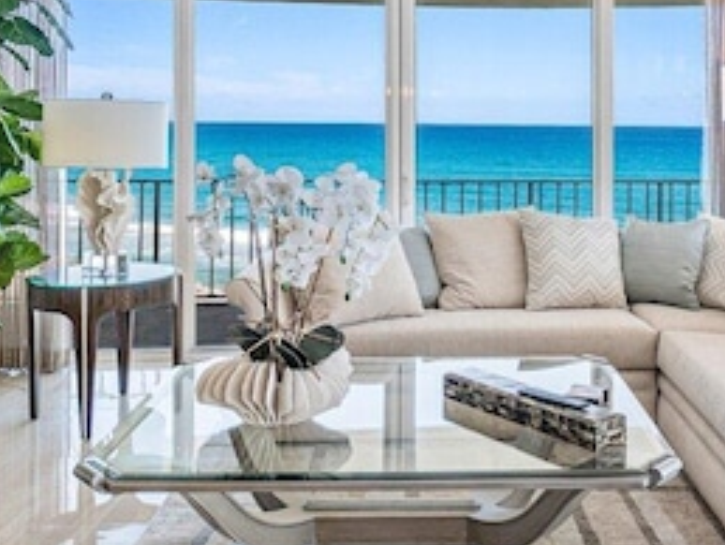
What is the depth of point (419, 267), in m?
4.668
